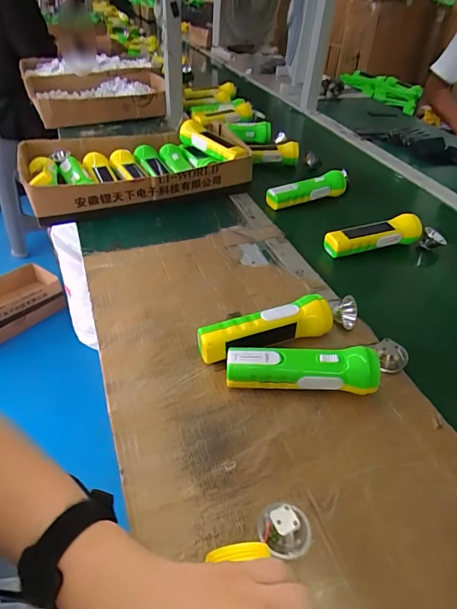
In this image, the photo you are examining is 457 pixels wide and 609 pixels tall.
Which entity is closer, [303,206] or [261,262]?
[261,262]

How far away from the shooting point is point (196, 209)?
0.741 m

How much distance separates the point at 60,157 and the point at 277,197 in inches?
16.95

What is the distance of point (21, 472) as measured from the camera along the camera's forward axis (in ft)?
0.944

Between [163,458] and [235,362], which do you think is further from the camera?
[235,362]

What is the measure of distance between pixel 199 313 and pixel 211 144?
400 mm

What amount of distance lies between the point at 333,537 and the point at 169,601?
17.1 cm

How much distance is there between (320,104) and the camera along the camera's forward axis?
1.411 metres

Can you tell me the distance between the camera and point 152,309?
1.756 feet

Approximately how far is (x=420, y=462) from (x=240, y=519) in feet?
0.622

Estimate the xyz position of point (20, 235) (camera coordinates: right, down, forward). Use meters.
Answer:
(-0.891, -0.297, 1.675)

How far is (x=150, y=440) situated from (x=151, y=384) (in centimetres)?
6.8

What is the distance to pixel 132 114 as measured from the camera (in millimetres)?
1058

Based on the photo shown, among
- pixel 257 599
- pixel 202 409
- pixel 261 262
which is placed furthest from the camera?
pixel 261 262

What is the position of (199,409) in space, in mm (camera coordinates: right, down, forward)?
(-31, 114, 423)

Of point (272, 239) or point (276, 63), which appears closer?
point (272, 239)

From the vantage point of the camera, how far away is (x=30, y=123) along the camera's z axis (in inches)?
54.24

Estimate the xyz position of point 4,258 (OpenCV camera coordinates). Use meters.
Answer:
(-1.120, -0.231, 1.953)

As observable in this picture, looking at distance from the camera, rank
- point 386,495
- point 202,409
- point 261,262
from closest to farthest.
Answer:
point 386,495 → point 202,409 → point 261,262

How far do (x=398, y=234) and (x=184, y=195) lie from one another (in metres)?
0.387

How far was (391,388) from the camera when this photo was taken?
45.3 centimetres

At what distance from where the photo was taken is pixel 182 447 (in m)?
0.388

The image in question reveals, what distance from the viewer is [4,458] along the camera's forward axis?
11.52 inches
